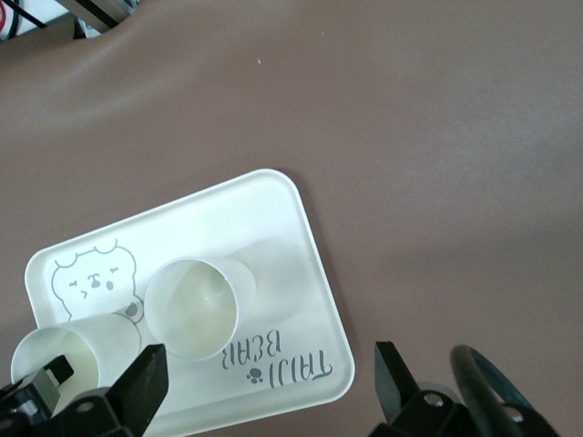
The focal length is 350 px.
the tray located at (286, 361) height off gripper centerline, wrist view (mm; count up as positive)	-94
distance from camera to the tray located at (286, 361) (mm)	334
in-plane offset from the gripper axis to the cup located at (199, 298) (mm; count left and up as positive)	[+76, -32]
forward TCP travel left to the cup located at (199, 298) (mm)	162
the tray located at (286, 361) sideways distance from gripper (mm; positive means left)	-5
